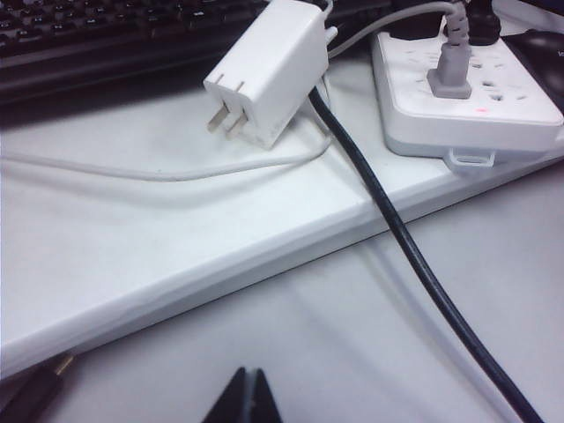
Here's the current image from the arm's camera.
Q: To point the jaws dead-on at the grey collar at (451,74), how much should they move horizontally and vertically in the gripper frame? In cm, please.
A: 9.5 centimetres right; 3.9 centimetres up
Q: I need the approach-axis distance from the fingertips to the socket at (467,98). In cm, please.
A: 16.0 centimetres
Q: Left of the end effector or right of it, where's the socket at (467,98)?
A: right
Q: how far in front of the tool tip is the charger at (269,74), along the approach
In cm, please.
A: 14.1 centimetres
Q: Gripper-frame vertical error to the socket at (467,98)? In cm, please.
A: 2.7 centimetres up
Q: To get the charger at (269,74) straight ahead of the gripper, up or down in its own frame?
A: up
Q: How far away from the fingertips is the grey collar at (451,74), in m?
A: 0.193 metres
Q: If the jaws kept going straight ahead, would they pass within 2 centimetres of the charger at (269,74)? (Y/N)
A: N
